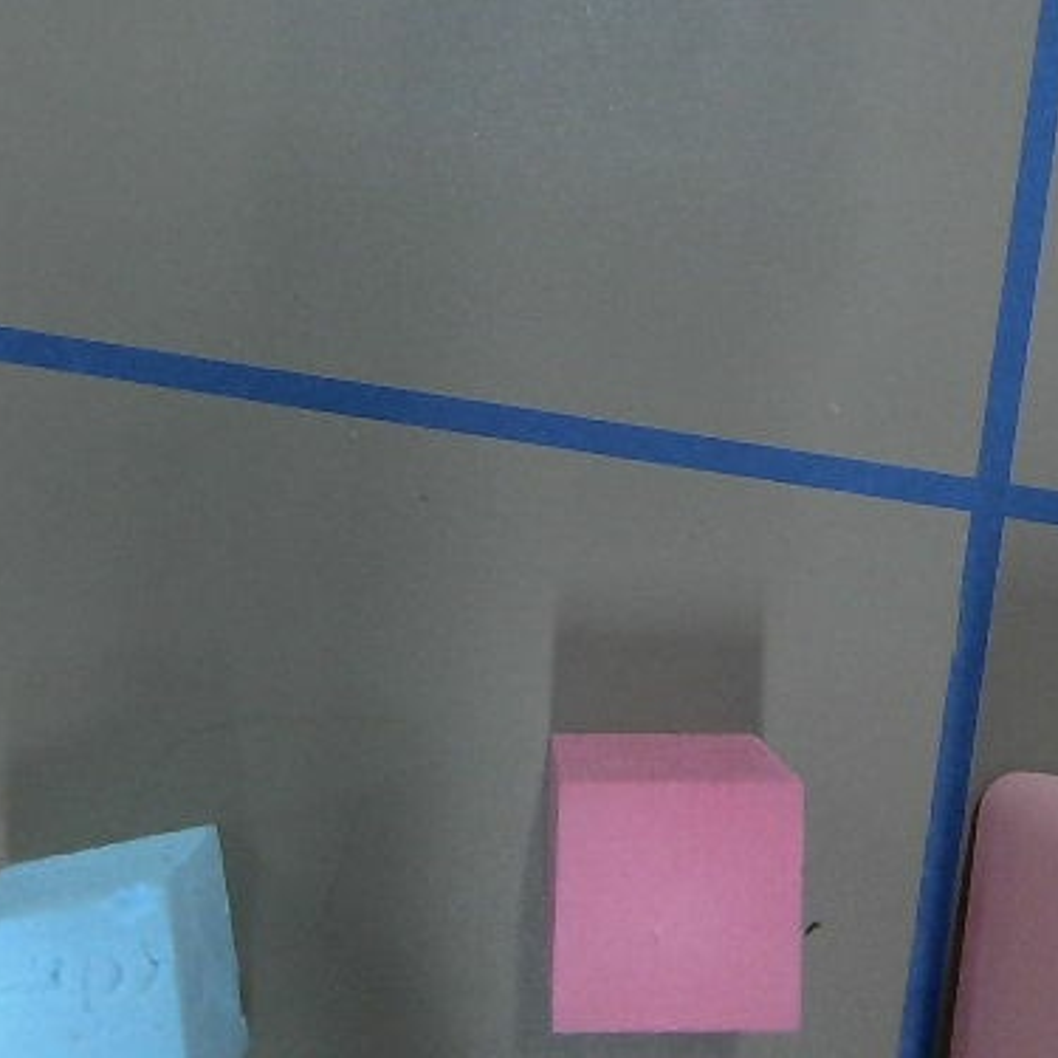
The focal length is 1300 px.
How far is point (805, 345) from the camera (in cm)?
38.7
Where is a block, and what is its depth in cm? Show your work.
Pixel: (675, 825)
Edge pixels: (554, 883), (799, 883)
Size in pixels = 799 − 554 = 245 px
True size ≈ 6.0 cm
Depth = focal length × true size ÷ size in pixels = 1300 × 6.0 ÷ 245 = 31.8 cm
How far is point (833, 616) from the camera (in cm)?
38.2
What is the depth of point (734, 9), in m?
0.393
